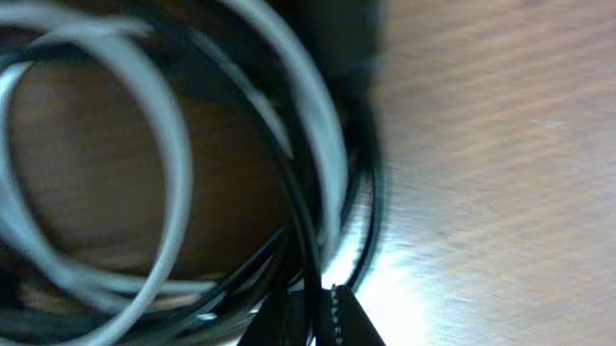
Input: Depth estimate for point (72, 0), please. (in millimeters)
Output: 88 mm
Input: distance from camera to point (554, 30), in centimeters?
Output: 10.7 cm
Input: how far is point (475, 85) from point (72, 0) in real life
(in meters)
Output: 0.106 m
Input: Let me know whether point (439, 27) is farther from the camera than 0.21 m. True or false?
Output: False
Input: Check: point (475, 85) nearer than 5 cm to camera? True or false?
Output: False
